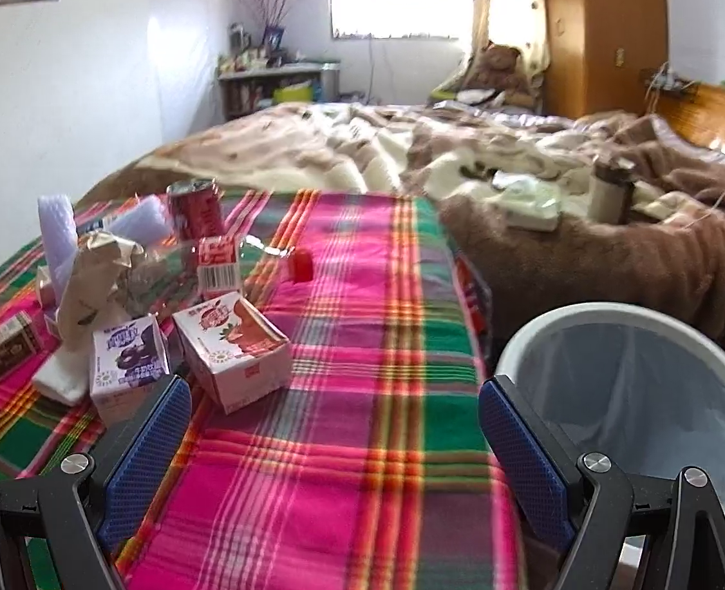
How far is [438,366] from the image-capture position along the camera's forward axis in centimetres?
25.4

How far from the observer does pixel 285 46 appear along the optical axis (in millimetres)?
2347

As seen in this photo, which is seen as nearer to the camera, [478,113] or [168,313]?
[168,313]

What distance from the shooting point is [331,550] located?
0.150 m

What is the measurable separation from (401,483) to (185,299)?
0.783ft

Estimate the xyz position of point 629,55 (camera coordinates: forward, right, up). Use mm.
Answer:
(1395, 1391, 1173)

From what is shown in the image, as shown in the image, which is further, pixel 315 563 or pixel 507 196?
pixel 507 196

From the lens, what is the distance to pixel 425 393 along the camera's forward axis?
236 mm

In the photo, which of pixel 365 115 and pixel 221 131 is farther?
pixel 365 115

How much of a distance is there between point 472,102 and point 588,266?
6.198 feet

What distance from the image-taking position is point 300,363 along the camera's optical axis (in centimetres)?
25.9

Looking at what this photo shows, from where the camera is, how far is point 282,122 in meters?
1.246

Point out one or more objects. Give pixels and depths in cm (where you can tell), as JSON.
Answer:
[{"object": "plastic bottle", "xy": [249, 260]}, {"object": "red strawberry carton", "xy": [233, 351], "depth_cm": 21.8}, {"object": "white bin", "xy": [643, 409], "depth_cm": 29.6}, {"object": "thermos", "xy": [610, 189], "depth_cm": 60.2}, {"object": "red can", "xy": [195, 215], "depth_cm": 32.6}]

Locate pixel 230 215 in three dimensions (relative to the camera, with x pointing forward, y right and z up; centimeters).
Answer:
(47.0, -16.3, 9.9)

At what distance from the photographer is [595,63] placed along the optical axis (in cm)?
148.1

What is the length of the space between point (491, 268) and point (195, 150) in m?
0.694

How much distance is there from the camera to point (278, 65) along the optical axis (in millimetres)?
2188

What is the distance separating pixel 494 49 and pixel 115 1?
7.085ft
